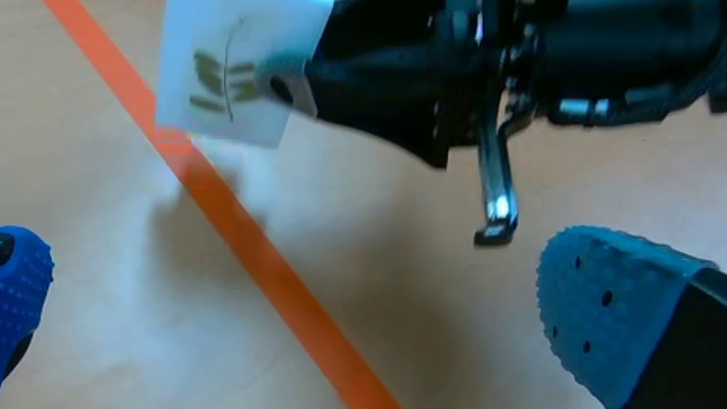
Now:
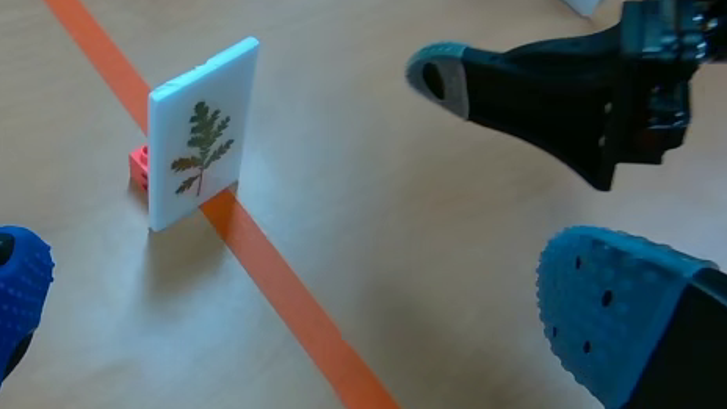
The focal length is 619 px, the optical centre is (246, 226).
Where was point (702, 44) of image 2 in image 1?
moved
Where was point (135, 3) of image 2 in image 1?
[136, 5]
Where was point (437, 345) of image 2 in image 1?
[439, 347]
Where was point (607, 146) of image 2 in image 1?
moved
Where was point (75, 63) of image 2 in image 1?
[77, 65]
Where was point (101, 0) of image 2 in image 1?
[102, 2]
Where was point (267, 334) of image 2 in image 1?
[269, 336]
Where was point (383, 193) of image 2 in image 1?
[384, 195]
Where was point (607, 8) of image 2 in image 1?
hidden
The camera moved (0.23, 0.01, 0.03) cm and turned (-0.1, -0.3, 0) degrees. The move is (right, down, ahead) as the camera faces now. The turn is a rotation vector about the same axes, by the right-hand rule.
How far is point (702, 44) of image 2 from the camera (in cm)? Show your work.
In image 1: it moved, so can't triangulate
Estimated depth ≈ 18.3 cm
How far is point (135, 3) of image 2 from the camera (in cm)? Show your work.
In image 1: (136, 5)
Lens distortion: small
With the camera's turn undone = (136, 5) rotated by (0.1, 0.3, 0) degrees = (139, 4)
Parallax in x = 139 - 135 = 4 px, too small to triangulate
Estimated depth ≈ 37.2 cm
